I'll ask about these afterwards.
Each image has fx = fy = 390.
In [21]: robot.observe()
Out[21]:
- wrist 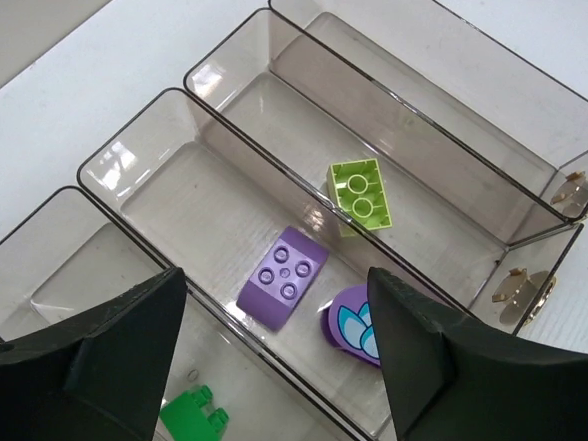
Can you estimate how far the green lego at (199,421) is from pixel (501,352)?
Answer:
As the crow flies, pixel (501,352) to the green lego at (199,421) is 175 millimetres.
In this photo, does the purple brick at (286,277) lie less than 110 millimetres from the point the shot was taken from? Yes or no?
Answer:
No
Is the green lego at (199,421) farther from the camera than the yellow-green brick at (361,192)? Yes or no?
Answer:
No
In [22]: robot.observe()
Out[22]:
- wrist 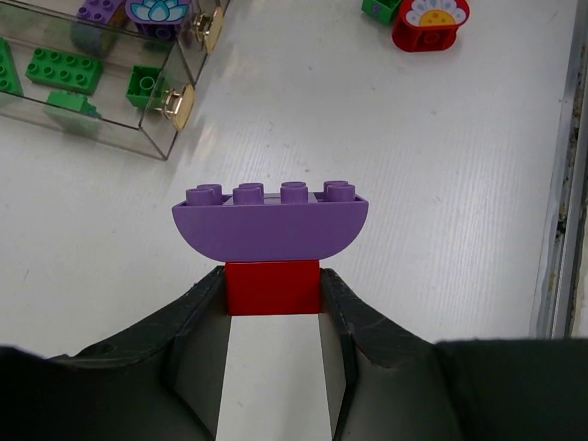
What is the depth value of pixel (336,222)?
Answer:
Seen from the camera, pixel (336,222) lies at a depth of 128 millimetres.
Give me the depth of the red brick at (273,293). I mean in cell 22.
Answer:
The camera is separated from the red brick at (273,293) by 134 millimetres.
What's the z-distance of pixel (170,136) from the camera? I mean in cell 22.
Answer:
The estimated depth of pixel (170,136) from the camera is 350 millimetres.
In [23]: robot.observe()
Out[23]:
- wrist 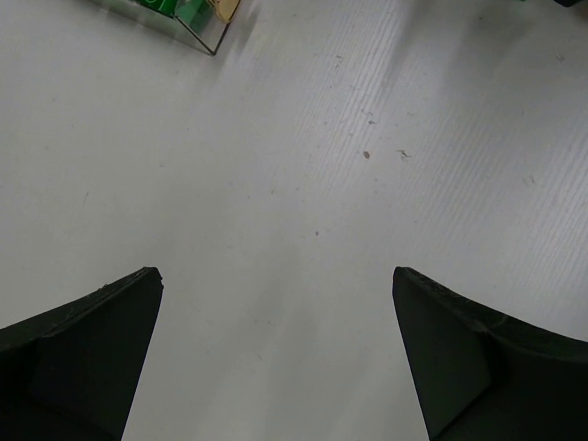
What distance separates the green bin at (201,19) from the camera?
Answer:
The range from the camera to the green bin at (201,19) is 298 millimetres.
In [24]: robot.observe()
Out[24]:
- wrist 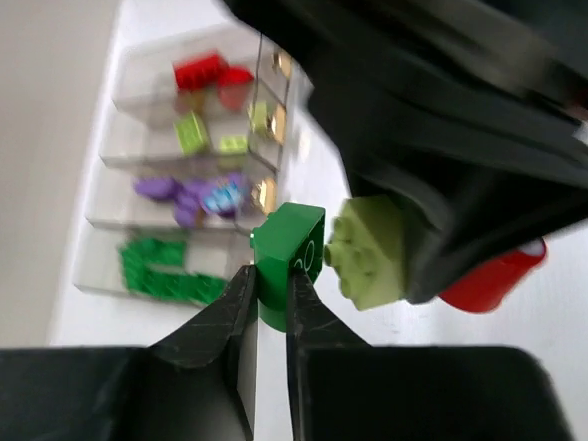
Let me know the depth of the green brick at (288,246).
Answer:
The range from the camera to the green brick at (288,246) is 136 millimetres.
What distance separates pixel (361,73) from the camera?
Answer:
In camera coordinates, pixel (361,73) has a depth of 59 millimetres.
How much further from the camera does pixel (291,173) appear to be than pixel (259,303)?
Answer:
In this image, pixel (291,173) is behind pixel (259,303) by roughly 297 millimetres.
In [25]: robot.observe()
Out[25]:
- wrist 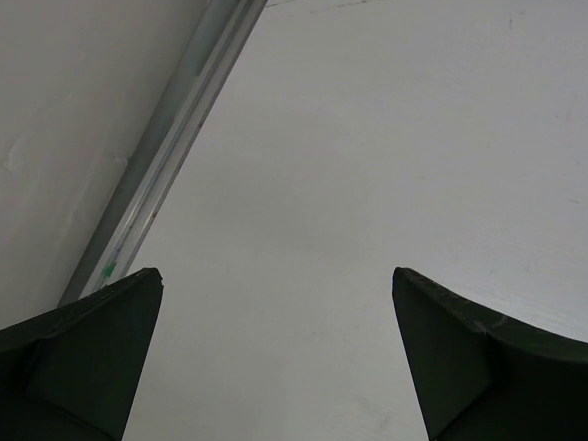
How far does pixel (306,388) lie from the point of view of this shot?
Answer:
The camera is separated from pixel (306,388) by 346 millimetres.
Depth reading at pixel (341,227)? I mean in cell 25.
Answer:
Pixel (341,227) appears at a camera distance of 397 millimetres.
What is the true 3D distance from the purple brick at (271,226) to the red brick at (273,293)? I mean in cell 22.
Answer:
Measured point to point, the purple brick at (271,226) and the red brick at (273,293) are 24 millimetres apart.
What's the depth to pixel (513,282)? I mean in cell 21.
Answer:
As far as I can tell, pixel (513,282) is 231 millimetres from the camera.
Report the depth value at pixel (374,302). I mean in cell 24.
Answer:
Pixel (374,302) appears at a camera distance of 149 millimetres.
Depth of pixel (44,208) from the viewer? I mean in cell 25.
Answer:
The distance from the camera to pixel (44,208) is 374 millimetres.
